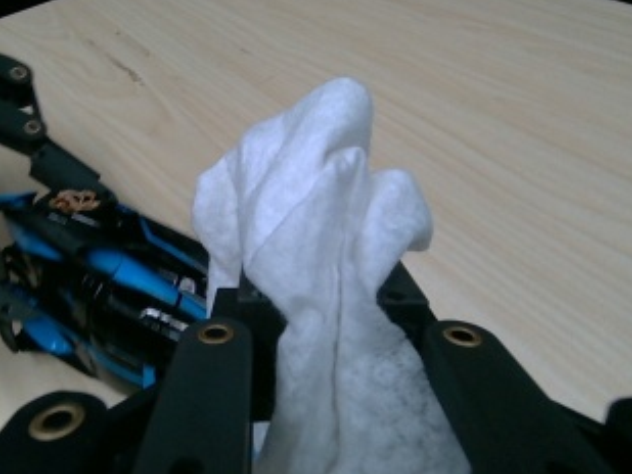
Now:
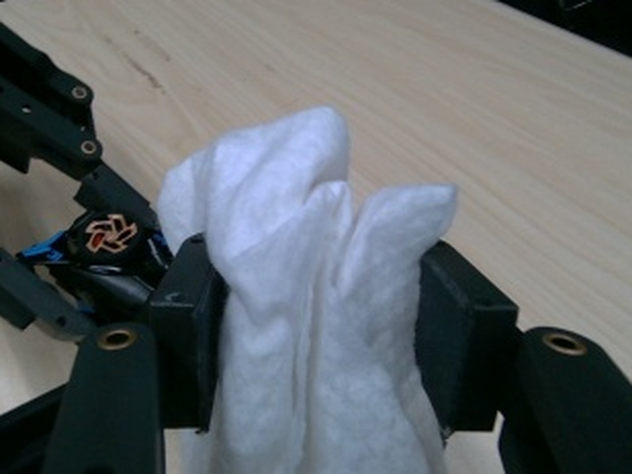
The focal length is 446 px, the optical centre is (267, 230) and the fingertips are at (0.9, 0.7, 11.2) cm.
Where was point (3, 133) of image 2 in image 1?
out of view
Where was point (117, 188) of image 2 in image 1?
[65, 164]
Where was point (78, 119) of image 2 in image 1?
[22, 100]
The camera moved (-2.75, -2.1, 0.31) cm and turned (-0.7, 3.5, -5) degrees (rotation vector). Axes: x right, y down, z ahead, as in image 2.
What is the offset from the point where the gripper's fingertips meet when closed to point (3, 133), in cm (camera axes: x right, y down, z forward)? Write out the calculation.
Same point in image 1: out of view, so can't triangulate
Estimated depth: about 16.0 cm
Right of the camera = (x - centre x) * depth / focal length = (3 - 267) * 16.0 / 446 = -9.5 cm
Down from the camera = (y - centre y) * depth / focal length = (133 - 230) * 16.0 / 446 = -3.5 cm
From the fingertips = (right, down, depth) - fingertips = (-9.5, -3.5, 16.0) - (0.9, 0.7, 11.2) = (-10.4, -4.2, 4.8) cm
Between the fingers? no
